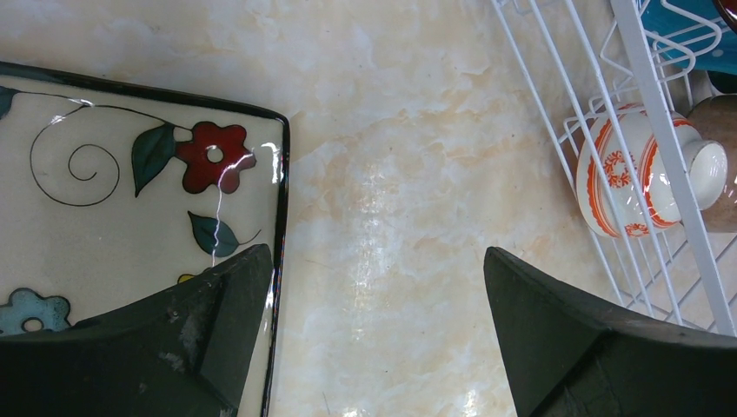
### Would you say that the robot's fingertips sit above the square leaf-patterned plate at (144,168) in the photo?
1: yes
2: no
2

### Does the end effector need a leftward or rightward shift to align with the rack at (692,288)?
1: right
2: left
1

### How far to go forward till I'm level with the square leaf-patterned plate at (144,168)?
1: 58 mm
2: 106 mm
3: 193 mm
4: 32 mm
1

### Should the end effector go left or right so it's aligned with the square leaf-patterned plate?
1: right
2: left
2

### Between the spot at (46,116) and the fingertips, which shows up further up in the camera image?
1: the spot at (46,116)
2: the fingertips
1

